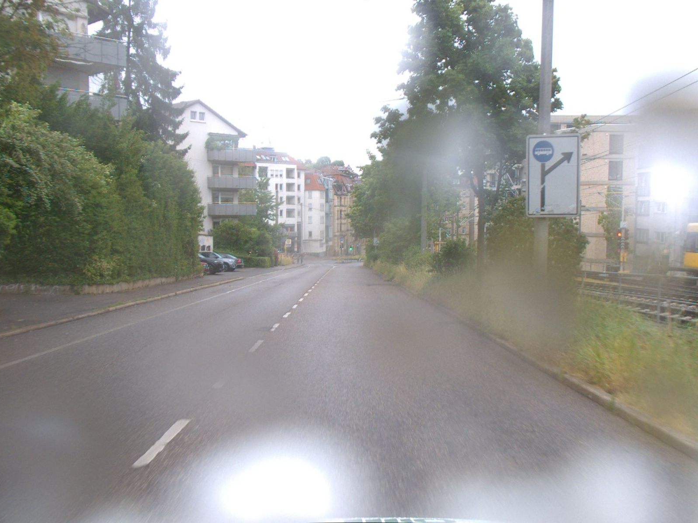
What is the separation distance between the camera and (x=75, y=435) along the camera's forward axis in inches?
237

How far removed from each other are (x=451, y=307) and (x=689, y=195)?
4932 cm

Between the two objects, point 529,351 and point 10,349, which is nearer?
point 529,351

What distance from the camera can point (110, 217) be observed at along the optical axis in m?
25.0

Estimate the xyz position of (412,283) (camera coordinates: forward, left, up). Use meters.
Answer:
(31.15, -2.82, -0.91)

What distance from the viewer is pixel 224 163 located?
78191 mm

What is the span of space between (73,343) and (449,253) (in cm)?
1487

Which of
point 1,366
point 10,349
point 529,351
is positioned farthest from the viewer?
point 10,349

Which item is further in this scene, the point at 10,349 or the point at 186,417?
the point at 10,349

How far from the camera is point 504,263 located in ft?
46.9

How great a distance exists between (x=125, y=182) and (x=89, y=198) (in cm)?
295

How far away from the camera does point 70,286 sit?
2336 centimetres

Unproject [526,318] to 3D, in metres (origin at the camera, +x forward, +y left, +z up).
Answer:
(12.24, -3.10, -0.96)

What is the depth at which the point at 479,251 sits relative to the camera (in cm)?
1984

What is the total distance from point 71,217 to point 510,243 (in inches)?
606

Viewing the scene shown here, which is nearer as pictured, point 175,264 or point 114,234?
point 114,234

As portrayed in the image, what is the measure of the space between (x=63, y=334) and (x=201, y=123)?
214 feet

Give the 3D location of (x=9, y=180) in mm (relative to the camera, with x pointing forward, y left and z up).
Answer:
(21090, 10054, 2294)

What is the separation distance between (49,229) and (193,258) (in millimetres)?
16040

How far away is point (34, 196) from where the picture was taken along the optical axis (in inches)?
856

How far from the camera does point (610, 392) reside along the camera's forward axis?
7673 millimetres

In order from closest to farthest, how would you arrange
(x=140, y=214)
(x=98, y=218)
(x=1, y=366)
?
(x=1, y=366) < (x=98, y=218) < (x=140, y=214)

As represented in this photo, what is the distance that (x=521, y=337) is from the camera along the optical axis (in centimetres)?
1130
